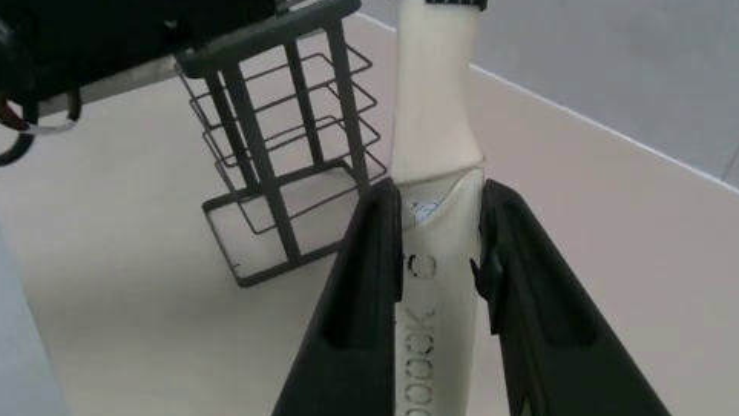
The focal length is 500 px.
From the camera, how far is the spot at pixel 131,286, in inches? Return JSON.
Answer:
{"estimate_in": 17.2}
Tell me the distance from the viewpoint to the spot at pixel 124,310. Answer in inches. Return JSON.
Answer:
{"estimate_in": 16.5}
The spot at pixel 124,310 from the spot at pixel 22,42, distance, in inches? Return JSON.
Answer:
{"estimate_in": 11.8}
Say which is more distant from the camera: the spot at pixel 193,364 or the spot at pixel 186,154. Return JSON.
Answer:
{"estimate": "spot at pixel 186,154"}
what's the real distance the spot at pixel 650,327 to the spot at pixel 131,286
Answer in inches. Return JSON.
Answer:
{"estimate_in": 16.6}
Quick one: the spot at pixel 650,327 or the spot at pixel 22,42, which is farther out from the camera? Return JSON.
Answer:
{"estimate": "spot at pixel 650,327"}
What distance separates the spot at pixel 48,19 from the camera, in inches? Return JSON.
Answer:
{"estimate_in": 6.6}
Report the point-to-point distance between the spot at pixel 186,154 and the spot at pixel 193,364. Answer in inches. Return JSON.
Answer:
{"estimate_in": 10.8}
